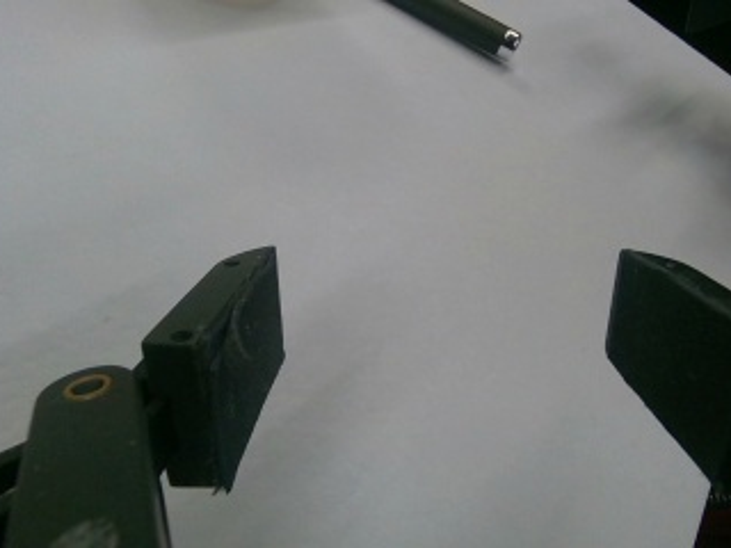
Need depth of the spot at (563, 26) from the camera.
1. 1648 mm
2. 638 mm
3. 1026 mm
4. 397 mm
4
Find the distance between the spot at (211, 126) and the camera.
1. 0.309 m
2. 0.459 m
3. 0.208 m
3
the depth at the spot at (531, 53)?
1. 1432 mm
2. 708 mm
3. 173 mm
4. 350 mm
4
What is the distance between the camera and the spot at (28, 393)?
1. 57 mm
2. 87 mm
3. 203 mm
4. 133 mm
4
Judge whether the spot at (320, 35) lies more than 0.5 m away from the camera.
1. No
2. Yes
1
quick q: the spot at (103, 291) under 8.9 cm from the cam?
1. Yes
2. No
2
